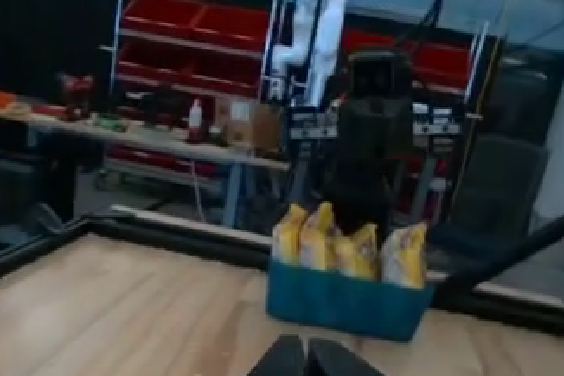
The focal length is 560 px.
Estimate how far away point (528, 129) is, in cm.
471.9
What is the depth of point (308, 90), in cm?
270.1
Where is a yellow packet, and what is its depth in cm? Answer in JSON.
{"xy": [286, 231], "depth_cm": 62.4}
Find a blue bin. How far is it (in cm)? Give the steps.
Position in the image: (317, 298)
Opposite edges: (269, 290), (421, 315)
Size in the image = sqrt((421 - 269)^2 + (315 - 290)^2) = 154 px
True size ≈ 17.0 cm
Distance from the camera = focal length * true size / size in the image = 560 * 17.0 / 154 = 61.8 cm
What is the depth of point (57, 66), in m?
4.569
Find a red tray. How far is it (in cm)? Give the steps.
Position in the image: (229, 26)
Opposite edges: (196, 21), (264, 33)
Size in the image = sqrt((264 - 196)^2 + (33 - 21)^2) = 69 px
True size ≈ 56.5 cm
Distance from the camera = focal length * true size / size in the image = 560 * 56.5 / 69 = 458.6 cm
